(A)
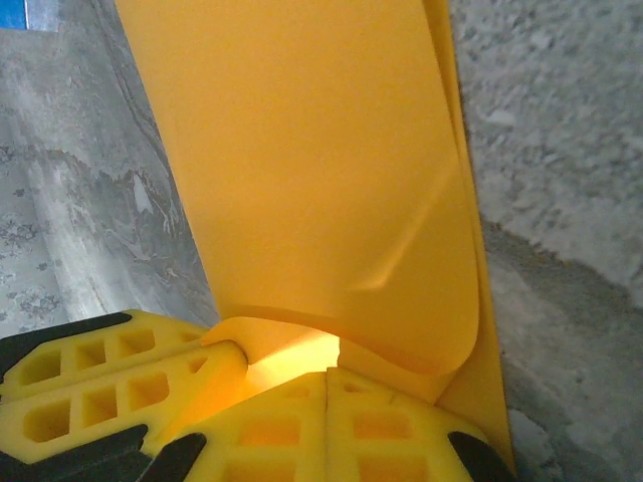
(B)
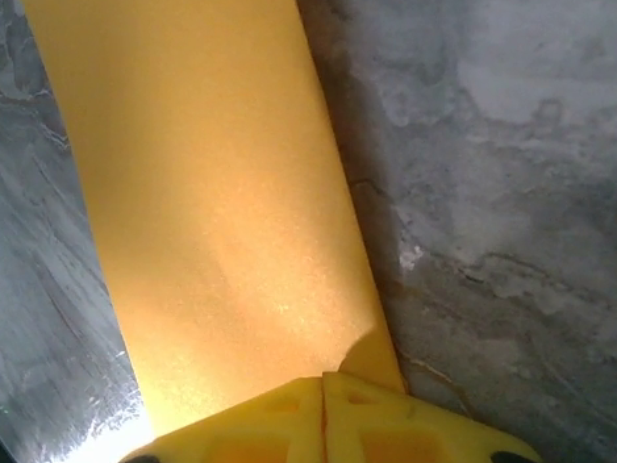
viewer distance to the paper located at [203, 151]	98 millimeters.
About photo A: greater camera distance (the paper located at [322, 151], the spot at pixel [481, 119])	The paper located at [322, 151].
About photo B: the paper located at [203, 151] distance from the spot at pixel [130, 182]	32 millimeters.
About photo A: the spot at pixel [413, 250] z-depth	66 millimeters.
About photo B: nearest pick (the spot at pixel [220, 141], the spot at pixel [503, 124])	The spot at pixel [503, 124].
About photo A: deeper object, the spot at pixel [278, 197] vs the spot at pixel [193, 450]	The spot at pixel [278, 197].
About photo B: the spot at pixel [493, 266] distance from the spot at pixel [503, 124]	18 millimeters.
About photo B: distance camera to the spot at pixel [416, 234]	71 millimeters.
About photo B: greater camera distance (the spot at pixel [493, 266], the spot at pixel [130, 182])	The spot at pixel [130, 182].
